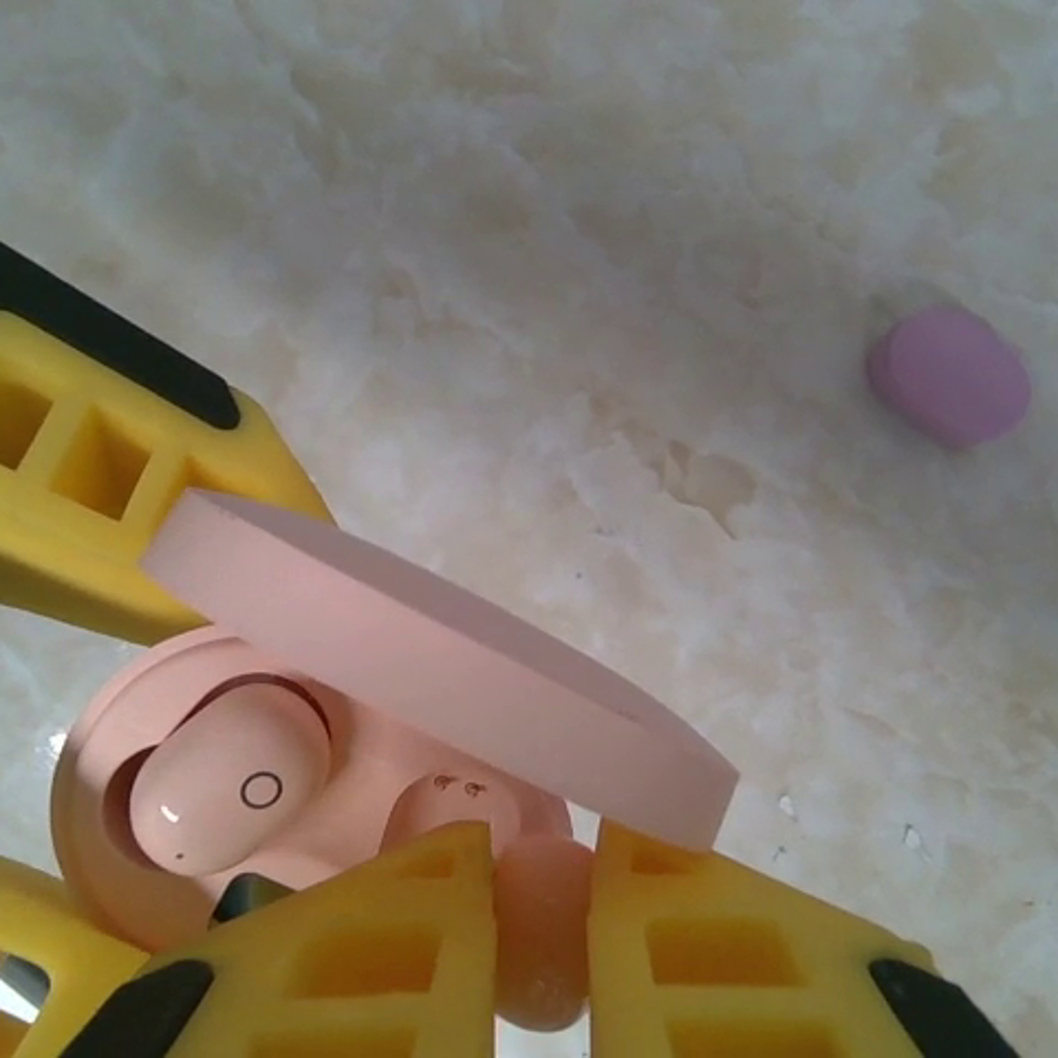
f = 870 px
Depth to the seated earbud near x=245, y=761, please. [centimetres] I'd say 8.7 centimetres.
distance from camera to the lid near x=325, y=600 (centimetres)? Approximately 7.0 centimetres.
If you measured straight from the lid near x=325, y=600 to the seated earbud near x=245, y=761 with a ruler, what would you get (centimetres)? About 2.7 centimetres.
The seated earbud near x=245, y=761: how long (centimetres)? 2.1 centimetres or so.
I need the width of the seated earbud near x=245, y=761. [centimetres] Approximately 1.4 centimetres.
